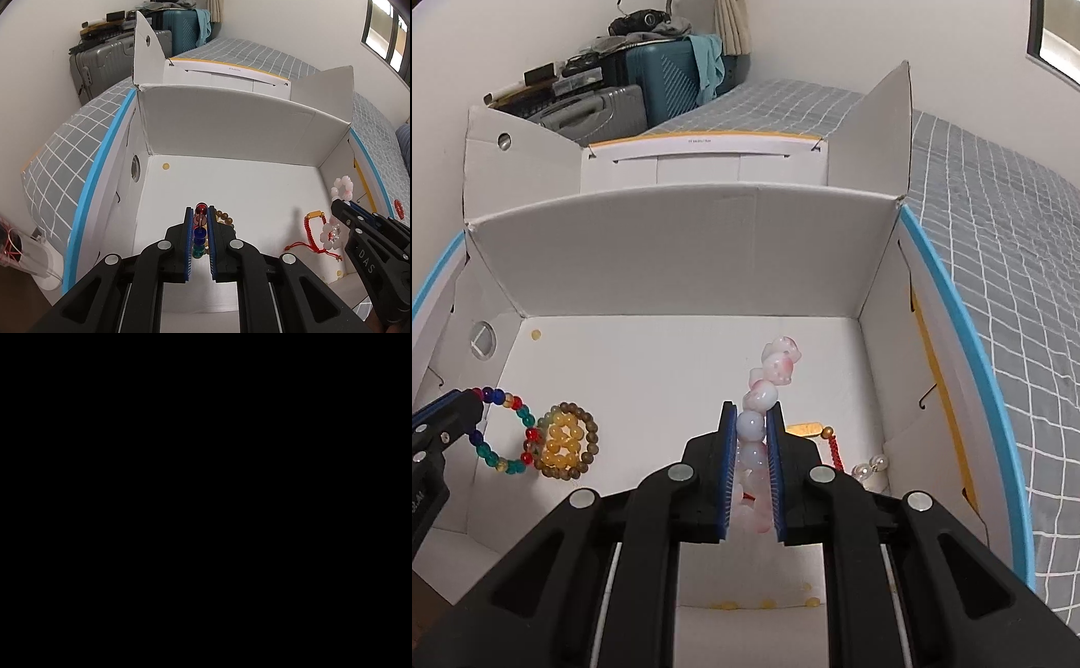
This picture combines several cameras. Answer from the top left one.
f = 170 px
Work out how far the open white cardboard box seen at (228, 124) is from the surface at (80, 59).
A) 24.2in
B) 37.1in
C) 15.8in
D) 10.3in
A
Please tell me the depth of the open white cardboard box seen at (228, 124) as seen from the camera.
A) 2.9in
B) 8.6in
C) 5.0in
B
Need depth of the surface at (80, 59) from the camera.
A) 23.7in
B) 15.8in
B
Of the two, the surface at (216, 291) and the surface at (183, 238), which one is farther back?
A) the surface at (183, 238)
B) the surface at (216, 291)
B
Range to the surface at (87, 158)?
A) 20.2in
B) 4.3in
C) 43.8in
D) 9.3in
D
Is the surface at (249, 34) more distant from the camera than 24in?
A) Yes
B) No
A
